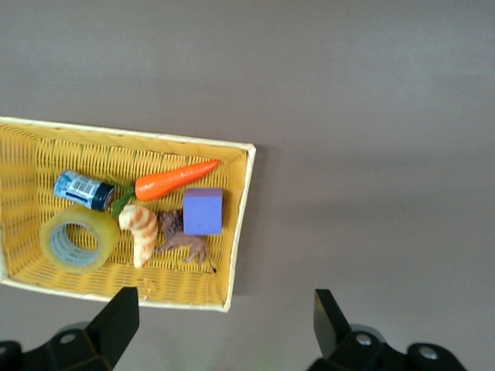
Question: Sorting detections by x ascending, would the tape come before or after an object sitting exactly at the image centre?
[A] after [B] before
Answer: B

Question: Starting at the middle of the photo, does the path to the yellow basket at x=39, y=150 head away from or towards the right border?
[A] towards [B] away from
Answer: B

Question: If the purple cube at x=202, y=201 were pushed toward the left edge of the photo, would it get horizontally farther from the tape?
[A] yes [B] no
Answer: B

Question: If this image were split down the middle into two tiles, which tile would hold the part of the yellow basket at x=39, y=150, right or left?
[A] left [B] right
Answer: A

